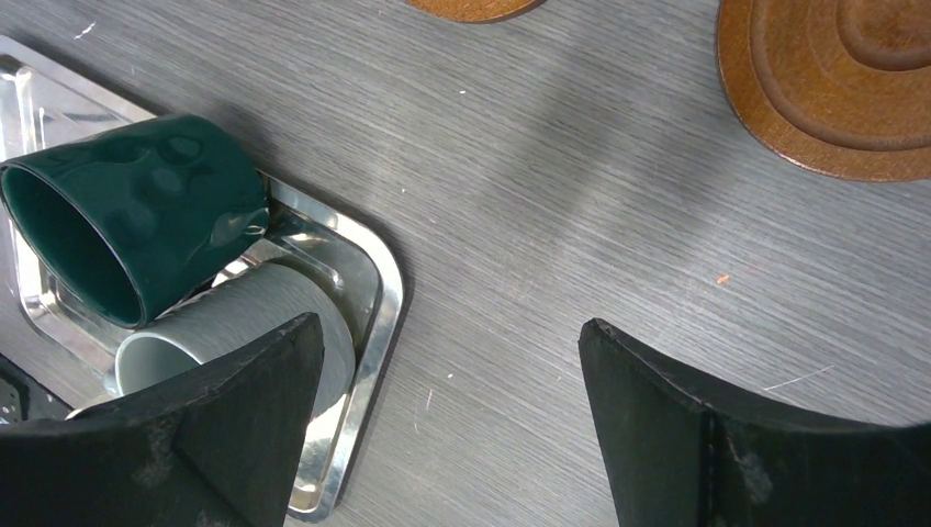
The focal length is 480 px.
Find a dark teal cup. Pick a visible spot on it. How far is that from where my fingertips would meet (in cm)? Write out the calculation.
Where the fingertips would meet: pixel (450, 327), depth: about 14.9 cm
Dark teal cup: pixel (137, 202), depth: about 21.2 cm
Forward = object depth - fingertip depth = 21.2 - 14.9 = 6.3 cm
Right of the fingertips: about -14.2 cm
Down from the fingertips: about -4.8 cm
Straight-line distance = sqrt(forward^2 + right^2 + down^2) = sqrt(6.3^2 + (-14.2)^2 + (-4.8)^2) = 16.3 cm
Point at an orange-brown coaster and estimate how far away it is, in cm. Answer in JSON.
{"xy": [822, 59], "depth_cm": 15.6}
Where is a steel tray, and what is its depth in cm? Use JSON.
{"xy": [59, 109], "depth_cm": 32.4}
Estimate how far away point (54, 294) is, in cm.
41.4
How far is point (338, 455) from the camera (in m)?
0.325
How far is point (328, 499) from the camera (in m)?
0.346
